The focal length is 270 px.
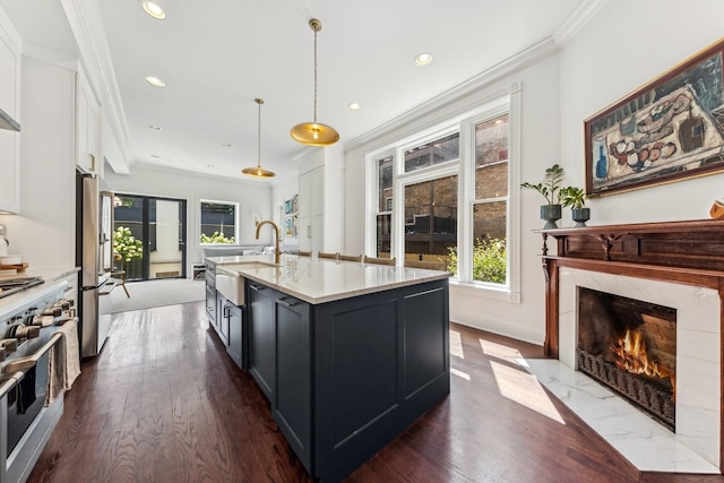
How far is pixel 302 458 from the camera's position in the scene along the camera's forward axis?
1273mm

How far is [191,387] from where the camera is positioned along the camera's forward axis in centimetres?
203

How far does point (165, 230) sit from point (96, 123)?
4916mm

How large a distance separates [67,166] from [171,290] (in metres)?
4.13

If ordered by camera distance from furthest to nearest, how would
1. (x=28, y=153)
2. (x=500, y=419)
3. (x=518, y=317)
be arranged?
(x=518, y=317)
(x=28, y=153)
(x=500, y=419)

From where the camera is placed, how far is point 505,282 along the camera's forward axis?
3.15m

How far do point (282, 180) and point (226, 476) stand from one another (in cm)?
745

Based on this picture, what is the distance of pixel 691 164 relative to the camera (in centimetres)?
154

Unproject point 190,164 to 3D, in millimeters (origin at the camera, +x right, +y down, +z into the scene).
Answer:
(-4192, -1882, 6535)

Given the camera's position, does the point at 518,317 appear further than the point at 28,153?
Yes

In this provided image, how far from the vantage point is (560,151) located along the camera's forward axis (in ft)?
8.46

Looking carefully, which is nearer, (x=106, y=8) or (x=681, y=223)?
(x=681, y=223)

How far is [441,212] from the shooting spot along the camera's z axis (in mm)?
3871

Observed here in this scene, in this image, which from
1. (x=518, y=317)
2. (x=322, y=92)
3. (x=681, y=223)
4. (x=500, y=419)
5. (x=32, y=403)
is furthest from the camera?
(x=322, y=92)

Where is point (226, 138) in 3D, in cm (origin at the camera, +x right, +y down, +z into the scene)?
(-249, -189, 491)

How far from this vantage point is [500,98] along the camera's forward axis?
3.05 m

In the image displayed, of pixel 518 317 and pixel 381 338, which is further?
pixel 518 317

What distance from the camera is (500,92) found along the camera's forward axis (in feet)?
9.83

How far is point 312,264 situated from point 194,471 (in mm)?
1647

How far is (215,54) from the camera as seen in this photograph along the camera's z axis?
2.70 m

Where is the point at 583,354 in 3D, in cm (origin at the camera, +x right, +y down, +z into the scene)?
(179, 91, 216)

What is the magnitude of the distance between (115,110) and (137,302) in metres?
3.01

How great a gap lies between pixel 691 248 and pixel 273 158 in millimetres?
6310
